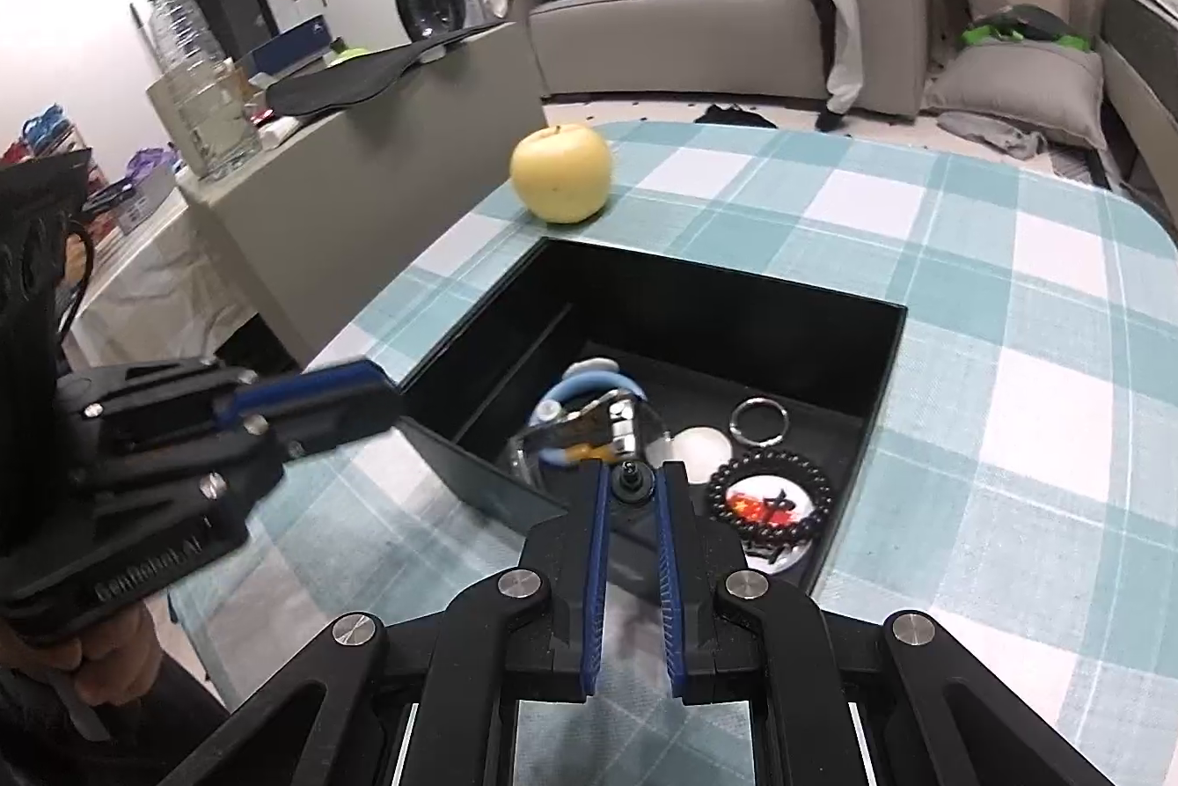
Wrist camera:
Prompt: At what distance from the camera does the yellow apple appear in millimeters?
Response: The yellow apple appears at a camera distance of 362 millimeters.

Prompt: How far apart are the yellow apple at (561,169) and the black box at (707,340) in real space, point to point in millimeters?
Response: The straight-line distance between the yellow apple at (561,169) and the black box at (707,340) is 183 millimeters.

Prompt: Planning a pinch grasp: is the yellow apple narrower than the 120 millimeters finger gap?
Response: yep

Prompt: Report the depth value at the black box. Use millimeters.
Response: The distance between the lens and the black box is 250 millimeters.

